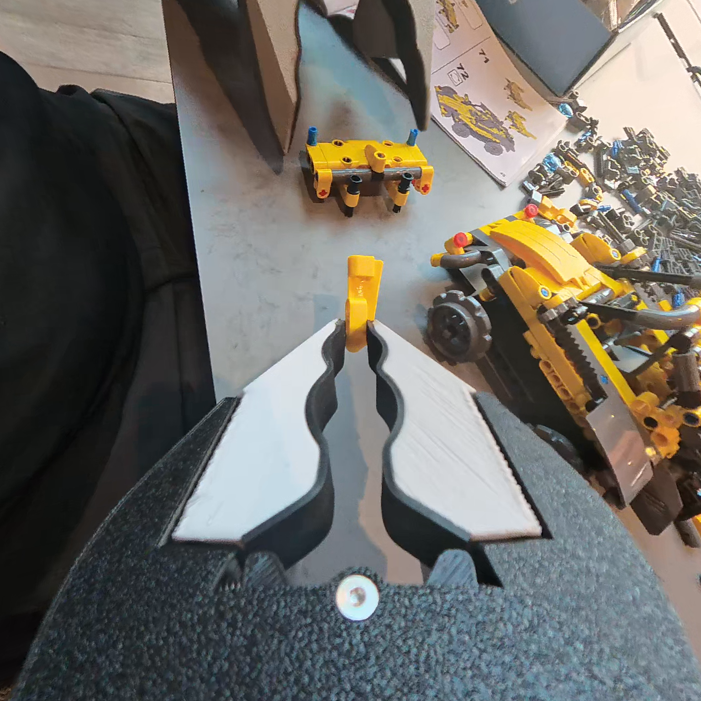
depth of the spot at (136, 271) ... 25.1 cm
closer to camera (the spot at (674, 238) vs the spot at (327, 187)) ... the spot at (327, 187)
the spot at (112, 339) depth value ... 21.2 cm
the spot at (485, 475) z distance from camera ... 7.3 cm
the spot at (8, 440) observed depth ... 16.4 cm
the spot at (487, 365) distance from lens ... 21.8 cm
